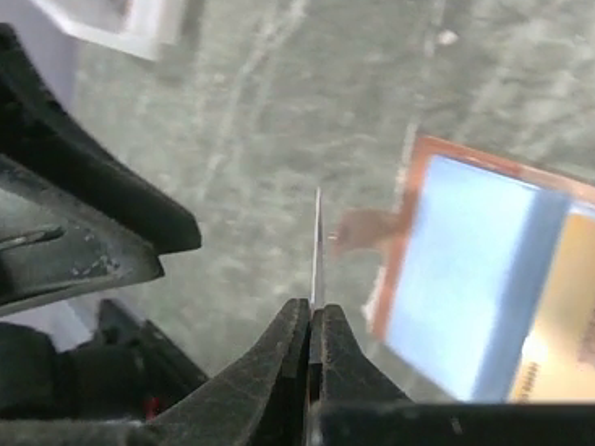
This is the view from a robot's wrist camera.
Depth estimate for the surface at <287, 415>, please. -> Looking through the camera, the surface at <287, 415> is about 8.5 cm away.
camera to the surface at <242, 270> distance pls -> In camera coordinates, the surface at <242, 270> has a depth of 43.2 cm.
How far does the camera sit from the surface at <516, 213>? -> Measured from the camera, the surface at <516, 213> is 24.7 cm away.
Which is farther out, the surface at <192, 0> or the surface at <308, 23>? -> Comparing the surface at <192, 0> with the surface at <308, 23>, the object at greater depth is the surface at <192, 0>.
